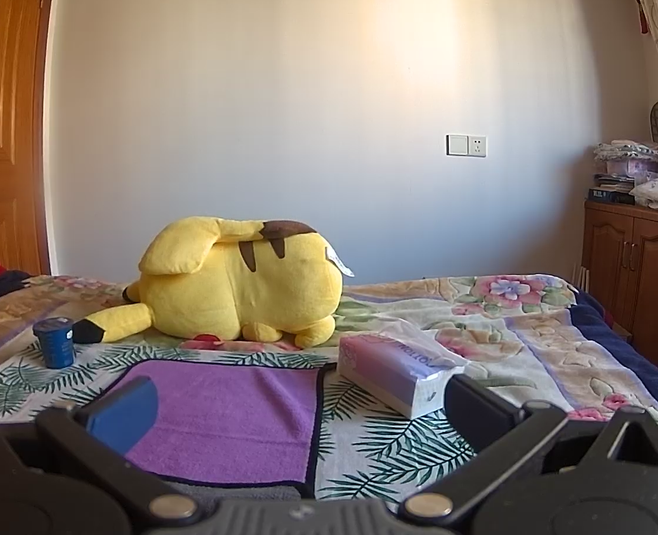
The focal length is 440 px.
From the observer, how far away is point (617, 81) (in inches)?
61.72

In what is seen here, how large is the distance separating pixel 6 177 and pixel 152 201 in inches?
27.36

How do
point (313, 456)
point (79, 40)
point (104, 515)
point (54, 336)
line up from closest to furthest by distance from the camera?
point (104, 515) < point (313, 456) < point (54, 336) < point (79, 40)

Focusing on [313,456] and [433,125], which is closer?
[313,456]

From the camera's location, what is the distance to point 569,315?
0.863 m

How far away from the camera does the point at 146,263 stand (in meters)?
0.723

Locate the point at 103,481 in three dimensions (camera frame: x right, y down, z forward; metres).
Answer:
(-0.036, 0.035, 0.058)

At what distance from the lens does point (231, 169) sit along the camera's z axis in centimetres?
174.9

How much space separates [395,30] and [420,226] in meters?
0.837

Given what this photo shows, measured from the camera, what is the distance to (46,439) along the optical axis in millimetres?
69

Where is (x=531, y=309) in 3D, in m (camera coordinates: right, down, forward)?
(0.456, 0.091, 0.901)

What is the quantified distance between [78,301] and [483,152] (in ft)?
5.122

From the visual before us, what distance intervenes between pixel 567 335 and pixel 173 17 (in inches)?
74.47

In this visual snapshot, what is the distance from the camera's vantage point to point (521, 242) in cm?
174.6

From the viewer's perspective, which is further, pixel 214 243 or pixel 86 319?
pixel 214 243

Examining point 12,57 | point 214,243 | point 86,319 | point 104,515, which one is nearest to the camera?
point 104,515

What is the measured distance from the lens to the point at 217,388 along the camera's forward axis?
0.535 metres

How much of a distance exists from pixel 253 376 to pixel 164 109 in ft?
4.990

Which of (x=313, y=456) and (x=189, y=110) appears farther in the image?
(x=189, y=110)

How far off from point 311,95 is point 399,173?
0.479 meters

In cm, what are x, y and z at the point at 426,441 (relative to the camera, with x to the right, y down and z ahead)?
(10.8, 18.7, 43.8)

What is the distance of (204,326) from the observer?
0.744 meters

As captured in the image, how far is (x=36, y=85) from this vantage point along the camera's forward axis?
5.209 feet
